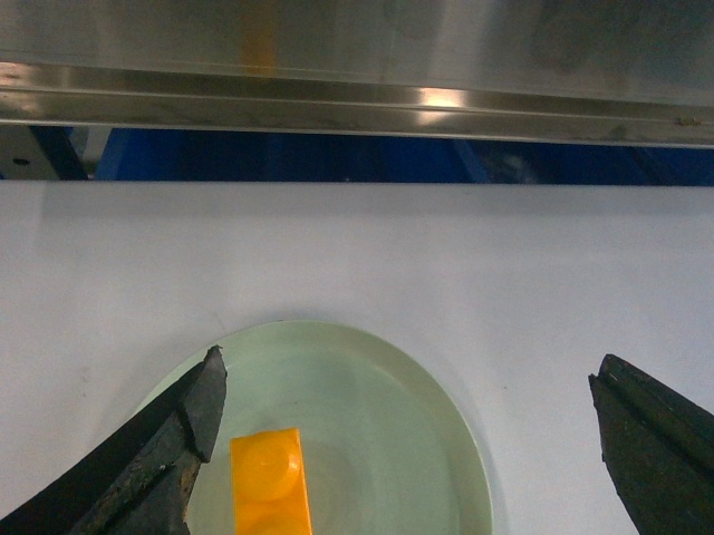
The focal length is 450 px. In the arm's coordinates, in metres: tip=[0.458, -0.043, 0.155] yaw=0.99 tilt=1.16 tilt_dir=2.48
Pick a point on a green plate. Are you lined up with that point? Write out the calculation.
Green plate: at (368, 424)
Going straight down, the gripper lands at: (339, 500)
Offset right in the image ≈ 0.015 m
Offset up in the image ≈ 0.037 m
Image right, in the arm's axes = (cos(yaw), sin(yaw)) = (cos(0.99), sin(0.99)) = (0.549, 0.836)
Image up, in the arm's axes = (-sin(yaw), cos(yaw)) = (-0.836, 0.549)
Move = offset right × image right + offset up × image up = 0.015 × (0.549, 0.836) + 0.037 × (-0.836, 0.549) = (-0.023, 0.033) m
Target = tip + move = (0.458, -0.043) + (-0.023, 0.033) = (0.435, -0.010) m
Length of the move = √((-0.023)² + 0.033²) = 0.040 m
Lined up (within 0.02 m)? 0.040 ≥ 0.02, so no
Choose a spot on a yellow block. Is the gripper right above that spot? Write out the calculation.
Yellow block: at (269, 485)
Going straight down, the gripper lands at: (339, 500)
Offset right in the image ≈ -0.032 m
Offset up in the image ≈ -0.004 m
Image right, in the arm's axes = (cos(yaw), sin(yaw)) = (cos(0.99), sin(0.99)) = (0.549, 0.836)
Image up, in the arm's axes = (-sin(yaw), cos(yaw)) = (-0.836, 0.549)
Move = offset right × image right + offset up × image up = -0.032 × (0.549, 0.836) + (-0.004) × (-0.836, 0.549) = (-0.014, -0.029) m
Target = tip + move = (0.458, -0.043) + (-0.014, -0.029) = (0.444, -0.072) m
Length of the move = √((-0.014)² + (-0.029)²) = 0.032 m
Lined up (within 0.02 m)? 0.032 ≥ 0.02, so no
